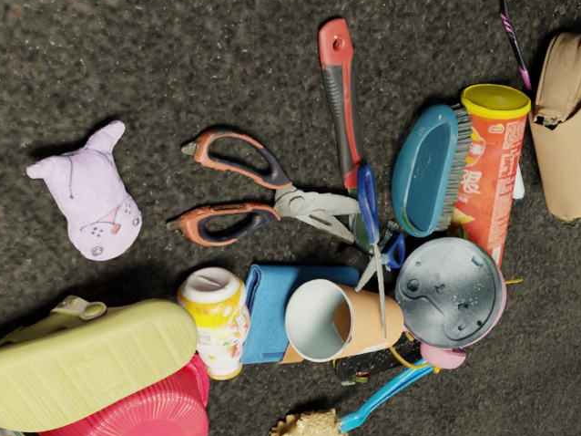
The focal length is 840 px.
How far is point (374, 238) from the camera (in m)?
0.81
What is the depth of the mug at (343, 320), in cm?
84.0
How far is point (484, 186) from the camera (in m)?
0.88
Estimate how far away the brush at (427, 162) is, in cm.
85.5
